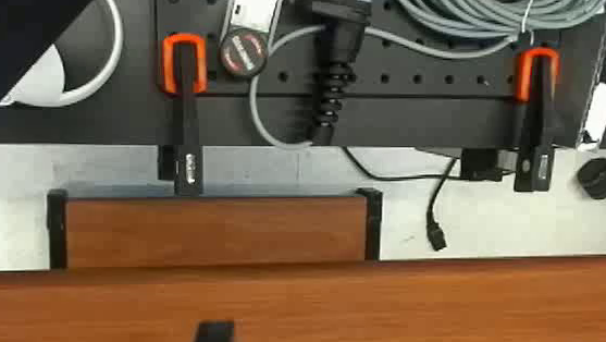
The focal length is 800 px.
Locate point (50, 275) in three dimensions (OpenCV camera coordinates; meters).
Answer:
(-0.169, 0.070, 0.535)

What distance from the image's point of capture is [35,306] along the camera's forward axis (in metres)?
0.527

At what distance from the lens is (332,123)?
584 mm

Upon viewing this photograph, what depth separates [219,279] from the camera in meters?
0.552

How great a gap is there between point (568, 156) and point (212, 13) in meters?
1.074

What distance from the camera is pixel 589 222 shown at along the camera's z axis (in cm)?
151.8

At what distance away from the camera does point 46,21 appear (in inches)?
11.52

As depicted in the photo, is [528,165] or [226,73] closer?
[226,73]

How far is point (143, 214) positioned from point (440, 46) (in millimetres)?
726

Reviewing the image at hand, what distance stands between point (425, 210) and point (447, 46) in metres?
0.855

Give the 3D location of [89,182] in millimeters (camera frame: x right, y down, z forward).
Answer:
(-331, 19, 1256)

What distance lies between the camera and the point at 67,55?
0.545 m

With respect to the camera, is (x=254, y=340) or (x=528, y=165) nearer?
(x=254, y=340)

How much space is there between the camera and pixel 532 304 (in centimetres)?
60.9

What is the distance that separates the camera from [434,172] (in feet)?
4.531

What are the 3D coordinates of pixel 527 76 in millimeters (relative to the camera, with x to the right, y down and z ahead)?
(172, -71, 619)

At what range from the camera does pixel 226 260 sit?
126.7cm

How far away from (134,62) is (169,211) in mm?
696

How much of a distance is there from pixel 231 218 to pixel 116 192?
184mm

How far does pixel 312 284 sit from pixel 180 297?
0.308ft
